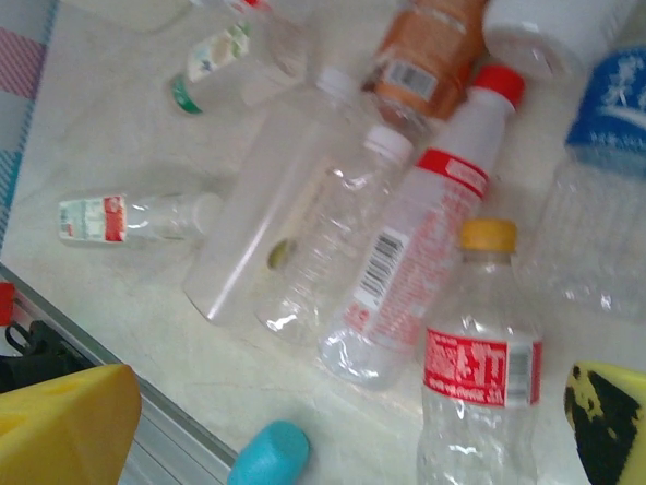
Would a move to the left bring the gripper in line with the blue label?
no

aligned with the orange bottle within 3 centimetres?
no

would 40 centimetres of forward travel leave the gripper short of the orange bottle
no

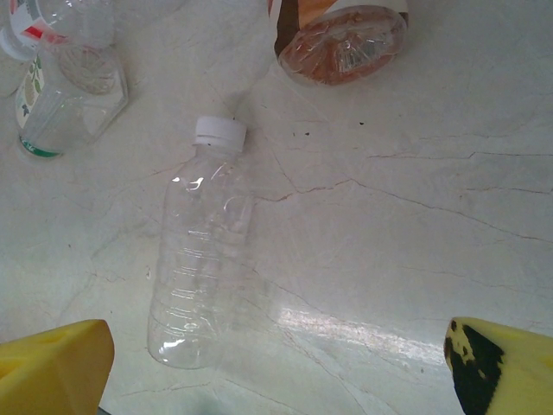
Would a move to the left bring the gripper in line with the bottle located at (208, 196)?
yes

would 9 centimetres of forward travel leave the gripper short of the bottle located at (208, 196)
yes

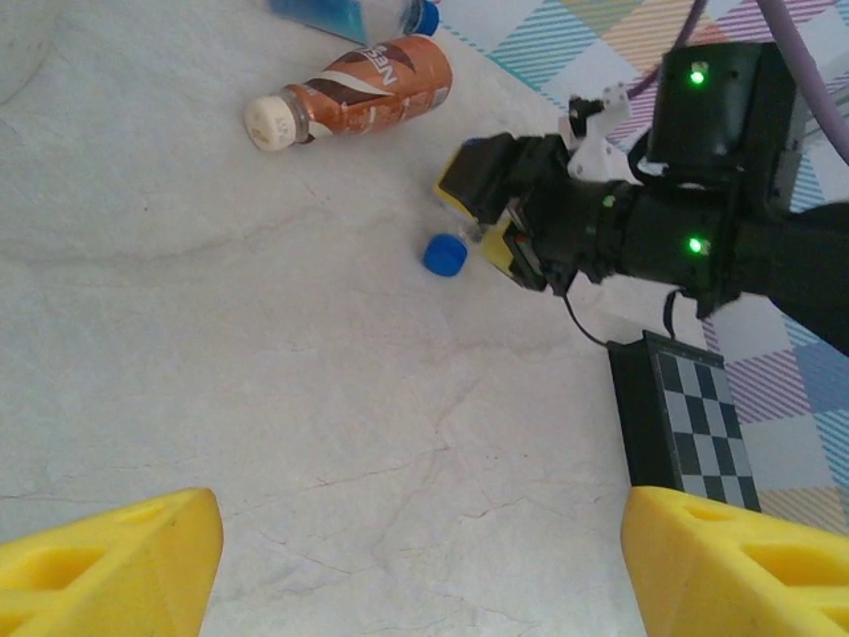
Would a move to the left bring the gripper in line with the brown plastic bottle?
yes

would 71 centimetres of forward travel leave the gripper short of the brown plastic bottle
no

